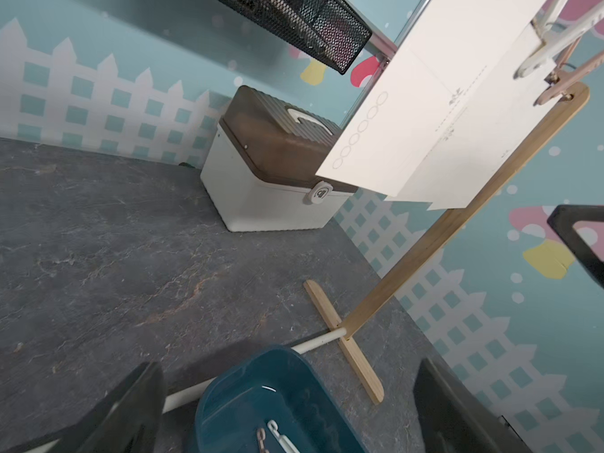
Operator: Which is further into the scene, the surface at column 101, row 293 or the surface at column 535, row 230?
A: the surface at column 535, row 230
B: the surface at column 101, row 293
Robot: A: the surface at column 535, row 230
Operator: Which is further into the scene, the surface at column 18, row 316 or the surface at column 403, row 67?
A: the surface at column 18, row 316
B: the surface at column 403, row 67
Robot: A: the surface at column 18, row 316
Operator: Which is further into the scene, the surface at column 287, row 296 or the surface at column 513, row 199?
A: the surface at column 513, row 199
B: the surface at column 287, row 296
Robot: A: the surface at column 513, row 199
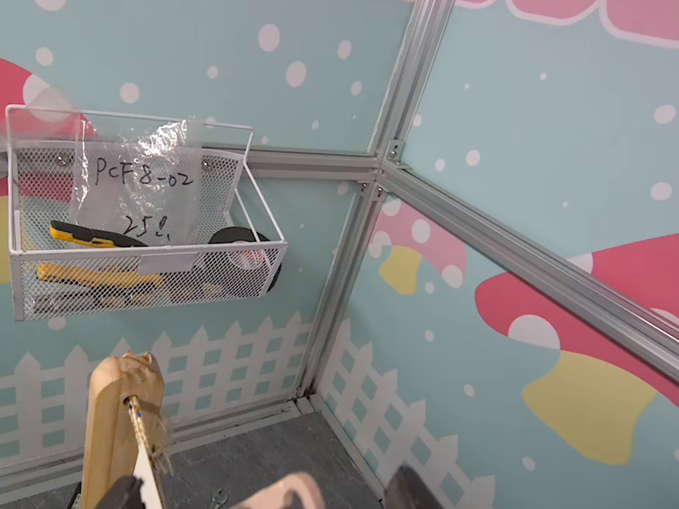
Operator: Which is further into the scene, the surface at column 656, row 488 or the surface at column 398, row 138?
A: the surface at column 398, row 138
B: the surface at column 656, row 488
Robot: A: the surface at column 398, row 138
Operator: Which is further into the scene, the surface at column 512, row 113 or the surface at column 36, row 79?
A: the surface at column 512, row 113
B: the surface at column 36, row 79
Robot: A: the surface at column 512, row 113
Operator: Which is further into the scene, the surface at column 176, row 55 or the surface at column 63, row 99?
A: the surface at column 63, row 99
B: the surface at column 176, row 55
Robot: B: the surface at column 176, row 55
